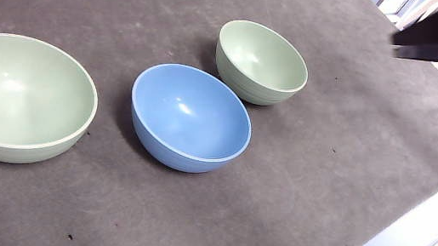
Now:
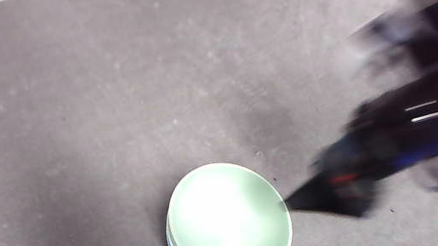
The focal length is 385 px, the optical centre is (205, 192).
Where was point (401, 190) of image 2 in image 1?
[342, 137]
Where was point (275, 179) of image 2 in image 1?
hidden
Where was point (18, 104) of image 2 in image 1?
out of view
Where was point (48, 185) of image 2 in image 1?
out of view
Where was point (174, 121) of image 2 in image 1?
[137, 24]
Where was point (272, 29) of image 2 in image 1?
out of view
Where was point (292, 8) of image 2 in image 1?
out of view
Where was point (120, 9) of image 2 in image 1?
out of view
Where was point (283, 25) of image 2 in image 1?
out of view
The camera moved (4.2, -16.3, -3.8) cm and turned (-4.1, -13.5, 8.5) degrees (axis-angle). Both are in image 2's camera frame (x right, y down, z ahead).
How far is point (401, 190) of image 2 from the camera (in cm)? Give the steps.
Match in image 1: (342, 137)
Lens distortion: small
Without the rotation = (342, 137) rotated by (4.1, 13.5, -8.5) degrees = (445, 70)
Shift in y = 70 - 190 = -120 px
Pixels from centre = 70 - 192 = -122 px
Depth = (focal length × move down - pixels from centre × move ahead) / shift = (385 × (-16.3) - (-122) × (-3.8)) / (-120) = (-6275.5 - 463.6) / (-120) = -6739.1 / (-120) = 56.2 cm
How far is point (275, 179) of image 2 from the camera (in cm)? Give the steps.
Match in image 1: hidden, so can't triangulate
Estimated depth ≈ 54.9 cm
